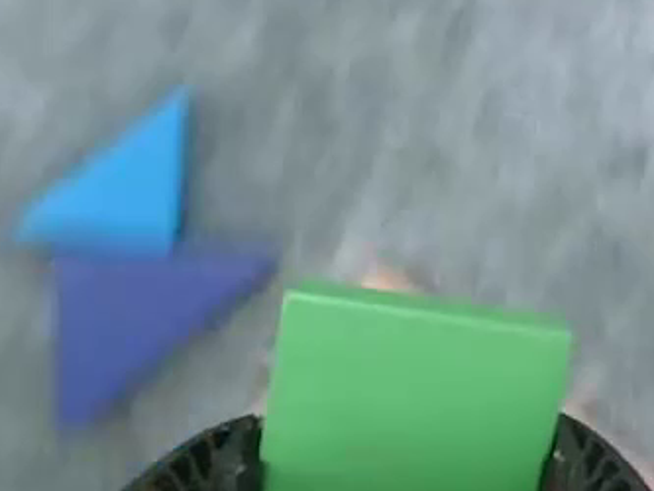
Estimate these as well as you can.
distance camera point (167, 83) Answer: Somewhere near 19.6 cm.
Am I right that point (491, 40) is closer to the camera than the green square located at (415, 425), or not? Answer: no
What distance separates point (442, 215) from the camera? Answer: Maybe 20.0 cm.
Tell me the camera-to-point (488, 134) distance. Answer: Approximately 19.7 cm.
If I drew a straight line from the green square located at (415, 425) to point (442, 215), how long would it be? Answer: About 9.2 cm apart.
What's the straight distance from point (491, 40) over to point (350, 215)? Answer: approx 4.9 cm
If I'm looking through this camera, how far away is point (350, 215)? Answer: Maybe 20.1 cm.
